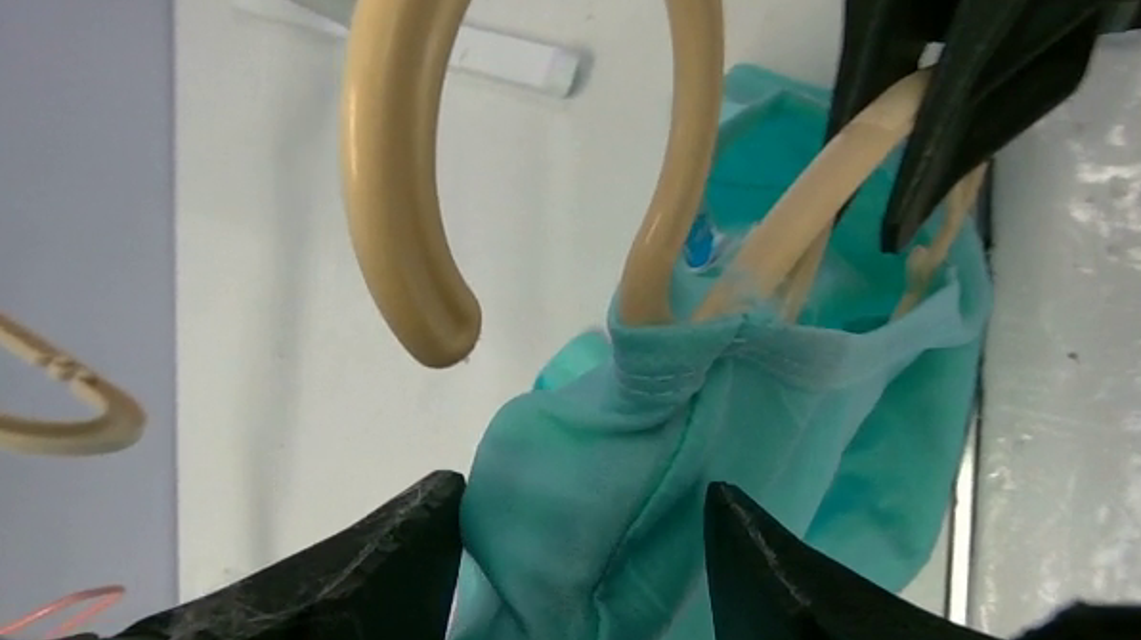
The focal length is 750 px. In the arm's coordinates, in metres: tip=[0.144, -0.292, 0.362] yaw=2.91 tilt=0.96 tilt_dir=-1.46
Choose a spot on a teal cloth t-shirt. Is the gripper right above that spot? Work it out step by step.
Teal cloth t-shirt: pixel (583, 509)
Going straight down, the gripper lands at: (581, 495)
Gap right in the picture ≈ 0.012 m
Gap up in the picture ≈ 0.001 m
Picture right, in the arm's axes = (cos(yaw), sin(yaw)) = (cos(2.91), sin(2.91)) = (-0.973, 0.230)
Picture up, in the arm's axes = (-sin(yaw), cos(yaw)) = (-0.230, -0.973)
Move = gap right × picture right + gap up × picture up = 0.012 × (-0.973, 0.230) + 0.001 × (-0.230, -0.973) = (-0.012, 0.002) m
New position = tip + move = (0.144, -0.292) + (-0.012, 0.002) = (0.132, -0.290) m
Length of the move = √((-0.012)² + 0.002²) = 0.012 m
Lined up (within 0.02 m)? 0.012 < 0.02, so yes
